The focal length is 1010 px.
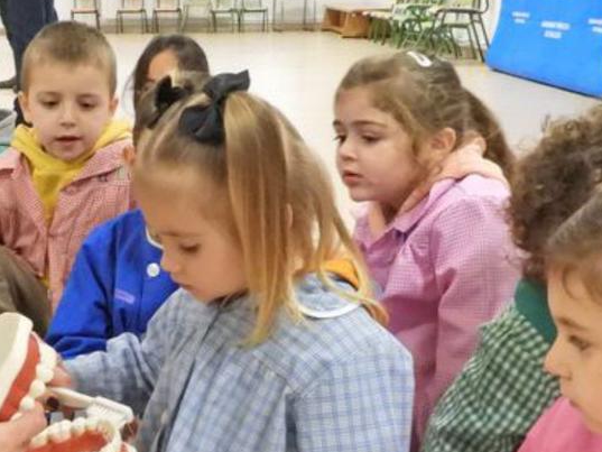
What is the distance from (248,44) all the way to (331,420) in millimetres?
10350

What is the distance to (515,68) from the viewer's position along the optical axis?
7799mm

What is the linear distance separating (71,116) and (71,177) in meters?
0.13

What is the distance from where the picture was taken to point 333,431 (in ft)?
3.67

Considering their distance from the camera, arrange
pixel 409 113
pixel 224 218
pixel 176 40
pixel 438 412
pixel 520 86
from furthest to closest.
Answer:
1. pixel 520 86
2. pixel 176 40
3. pixel 409 113
4. pixel 438 412
5. pixel 224 218

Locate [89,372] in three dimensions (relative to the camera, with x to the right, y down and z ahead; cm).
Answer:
(-29, 20, 137)

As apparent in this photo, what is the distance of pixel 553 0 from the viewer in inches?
283

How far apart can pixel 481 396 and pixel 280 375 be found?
39 centimetres

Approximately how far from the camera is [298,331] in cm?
116

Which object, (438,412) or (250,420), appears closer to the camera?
(250,420)

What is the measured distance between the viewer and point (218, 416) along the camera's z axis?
1190mm

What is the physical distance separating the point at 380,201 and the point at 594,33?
4.92m

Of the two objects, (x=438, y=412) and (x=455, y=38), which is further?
(x=455, y=38)

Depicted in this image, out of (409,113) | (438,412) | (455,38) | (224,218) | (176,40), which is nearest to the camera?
(224,218)

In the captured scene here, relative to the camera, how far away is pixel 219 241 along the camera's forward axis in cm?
115

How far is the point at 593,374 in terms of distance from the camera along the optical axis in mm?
924

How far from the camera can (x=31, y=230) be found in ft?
6.86

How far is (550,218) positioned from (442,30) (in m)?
8.28

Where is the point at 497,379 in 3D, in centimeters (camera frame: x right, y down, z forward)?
(26, 21, 141)

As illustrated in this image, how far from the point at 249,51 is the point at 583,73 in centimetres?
441

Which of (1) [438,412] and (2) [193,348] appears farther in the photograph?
(1) [438,412]

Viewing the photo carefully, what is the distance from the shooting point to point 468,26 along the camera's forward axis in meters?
9.18

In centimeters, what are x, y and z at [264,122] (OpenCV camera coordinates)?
(-4, -11, 114)
